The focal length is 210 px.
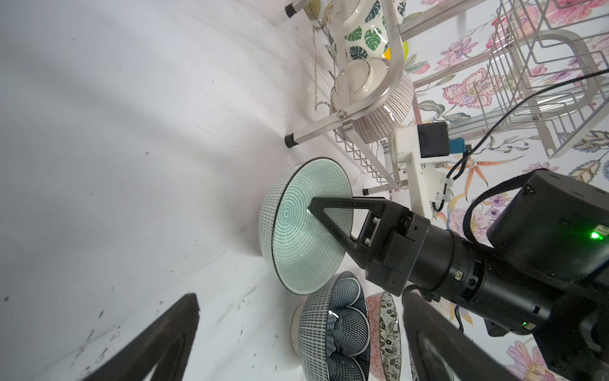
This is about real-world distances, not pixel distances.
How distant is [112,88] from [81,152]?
0.143 ft

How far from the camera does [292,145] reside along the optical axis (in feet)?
0.931

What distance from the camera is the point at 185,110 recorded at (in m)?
0.172

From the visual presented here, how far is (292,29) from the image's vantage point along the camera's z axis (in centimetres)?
36.0

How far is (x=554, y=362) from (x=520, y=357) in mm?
612

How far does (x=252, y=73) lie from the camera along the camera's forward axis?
0.252 metres

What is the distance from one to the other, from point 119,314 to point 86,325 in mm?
13

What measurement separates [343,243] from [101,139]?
19.7 centimetres

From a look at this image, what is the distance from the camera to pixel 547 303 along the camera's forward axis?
166mm

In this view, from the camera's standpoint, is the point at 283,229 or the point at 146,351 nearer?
the point at 146,351

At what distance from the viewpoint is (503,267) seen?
0.582ft

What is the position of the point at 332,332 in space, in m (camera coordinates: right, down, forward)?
(0.037, 0.167, 0.260)

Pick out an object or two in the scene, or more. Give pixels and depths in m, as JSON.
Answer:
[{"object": "brown-striped bowl", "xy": [385, 112], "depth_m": 0.260}]

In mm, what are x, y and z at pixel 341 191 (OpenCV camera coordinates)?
(42, 5, 226)

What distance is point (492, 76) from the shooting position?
2.012ft

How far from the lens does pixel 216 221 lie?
178 mm

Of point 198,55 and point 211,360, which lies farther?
point 198,55

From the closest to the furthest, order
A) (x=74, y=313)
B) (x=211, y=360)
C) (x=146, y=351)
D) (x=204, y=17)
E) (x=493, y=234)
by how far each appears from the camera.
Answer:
(x=146, y=351) < (x=74, y=313) < (x=211, y=360) < (x=493, y=234) < (x=204, y=17)
